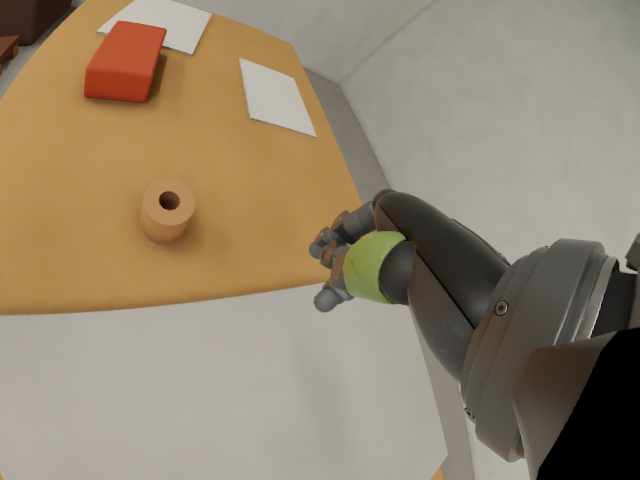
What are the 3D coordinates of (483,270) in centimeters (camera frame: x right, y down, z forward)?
(4.5, 0.8, 6.1)

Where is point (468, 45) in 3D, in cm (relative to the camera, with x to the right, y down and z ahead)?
(151.6, -198.5, 180.7)

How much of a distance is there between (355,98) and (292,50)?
2385 mm

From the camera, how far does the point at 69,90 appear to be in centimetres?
25.1

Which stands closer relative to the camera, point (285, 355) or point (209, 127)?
point (285, 355)

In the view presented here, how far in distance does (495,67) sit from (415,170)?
4.556 feet

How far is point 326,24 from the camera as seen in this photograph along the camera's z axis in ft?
7.125

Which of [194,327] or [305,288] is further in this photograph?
[305,288]

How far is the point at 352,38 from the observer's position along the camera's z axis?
2.422m

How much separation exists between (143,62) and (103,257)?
1.118 feet

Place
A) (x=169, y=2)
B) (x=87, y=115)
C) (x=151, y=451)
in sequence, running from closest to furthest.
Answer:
(x=151, y=451) < (x=87, y=115) < (x=169, y=2)

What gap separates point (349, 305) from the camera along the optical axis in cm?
46.5

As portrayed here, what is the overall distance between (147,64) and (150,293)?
0.386 m

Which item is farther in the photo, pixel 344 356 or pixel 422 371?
pixel 422 371

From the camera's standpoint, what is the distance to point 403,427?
41.6cm

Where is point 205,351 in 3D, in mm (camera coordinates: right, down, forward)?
(-140, 137, 276)

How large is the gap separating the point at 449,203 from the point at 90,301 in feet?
8.154

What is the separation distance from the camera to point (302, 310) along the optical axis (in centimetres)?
39.6

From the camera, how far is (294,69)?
787 millimetres

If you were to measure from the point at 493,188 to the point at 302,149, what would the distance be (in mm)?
1999

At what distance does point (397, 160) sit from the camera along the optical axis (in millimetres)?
2572

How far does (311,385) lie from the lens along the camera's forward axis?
34.6 cm

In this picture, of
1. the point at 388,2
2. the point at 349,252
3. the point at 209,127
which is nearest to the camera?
the point at 349,252
